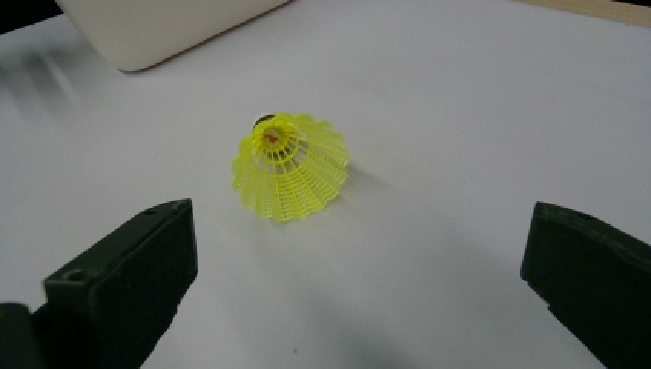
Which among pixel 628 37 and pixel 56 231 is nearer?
pixel 56 231

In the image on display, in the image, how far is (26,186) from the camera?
25.1cm

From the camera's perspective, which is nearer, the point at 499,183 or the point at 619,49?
the point at 499,183

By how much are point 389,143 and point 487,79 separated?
10.4 cm

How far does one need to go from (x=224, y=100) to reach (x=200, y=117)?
1.04 inches

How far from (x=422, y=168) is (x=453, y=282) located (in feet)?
0.244

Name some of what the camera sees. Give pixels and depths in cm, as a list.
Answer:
- shuttlecock (289, 165): 21.8 cm

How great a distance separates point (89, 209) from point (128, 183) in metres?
0.029

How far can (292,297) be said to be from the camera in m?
0.165

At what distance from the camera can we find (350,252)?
0.176 metres

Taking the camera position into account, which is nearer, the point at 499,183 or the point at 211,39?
the point at 499,183

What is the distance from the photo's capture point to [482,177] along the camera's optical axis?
19.5 centimetres

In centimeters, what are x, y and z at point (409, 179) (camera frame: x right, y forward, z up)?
(5.1, 20.3, 0.3)

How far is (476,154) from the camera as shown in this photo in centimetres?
20.8

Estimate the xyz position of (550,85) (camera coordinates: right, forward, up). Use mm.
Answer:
(165, 242, 72)

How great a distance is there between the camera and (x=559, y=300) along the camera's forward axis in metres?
0.078

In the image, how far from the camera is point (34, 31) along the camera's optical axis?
1.507 ft

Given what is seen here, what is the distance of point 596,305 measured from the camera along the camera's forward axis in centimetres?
6.9
